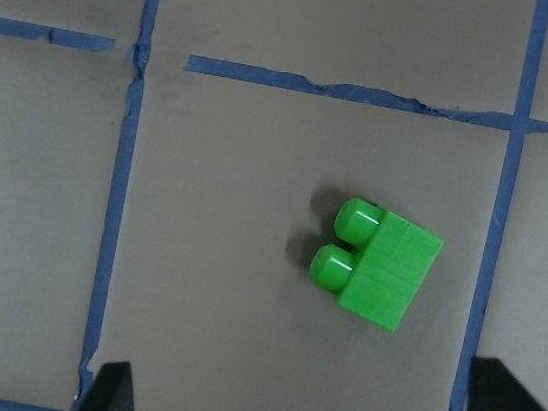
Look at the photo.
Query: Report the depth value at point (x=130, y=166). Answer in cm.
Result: 34.3 cm
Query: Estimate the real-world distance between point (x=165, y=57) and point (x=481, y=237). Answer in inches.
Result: 9.1 in
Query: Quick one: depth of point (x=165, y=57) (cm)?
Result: 33.4 cm
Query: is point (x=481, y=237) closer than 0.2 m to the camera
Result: No
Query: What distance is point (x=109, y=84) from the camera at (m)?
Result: 0.335 m
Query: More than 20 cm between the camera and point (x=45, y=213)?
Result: Yes
